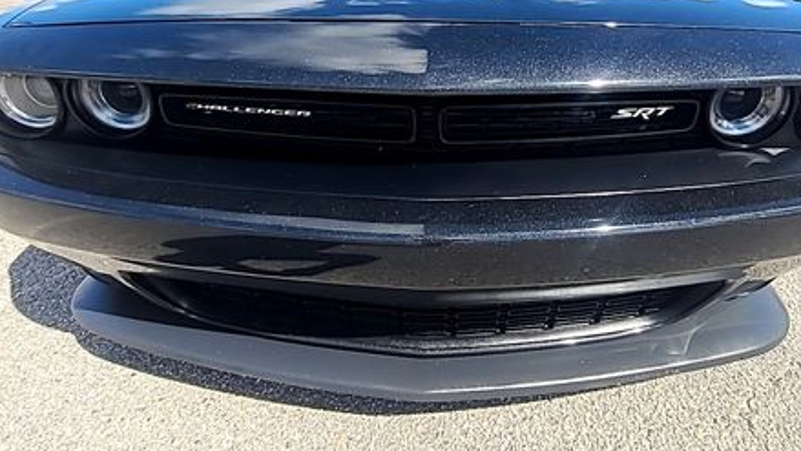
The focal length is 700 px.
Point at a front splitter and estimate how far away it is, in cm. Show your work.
Location: (444, 375)
Endpoints: (77, 320), (778, 342)
Size in pixels = sqrt((778 - 77)^2 + (342 - 320)^2) = 701 px
Real size: about 157.7 cm
Distance = focal length * real size / size in pixels = 700 * 157.7 / 701 = 157.5 cm
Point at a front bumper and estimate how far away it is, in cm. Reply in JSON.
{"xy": [436, 274], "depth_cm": 135.3}
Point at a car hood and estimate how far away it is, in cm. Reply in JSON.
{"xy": [404, 0], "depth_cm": 141.0}
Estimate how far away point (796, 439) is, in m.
1.777
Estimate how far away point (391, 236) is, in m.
1.307
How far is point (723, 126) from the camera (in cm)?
148.7
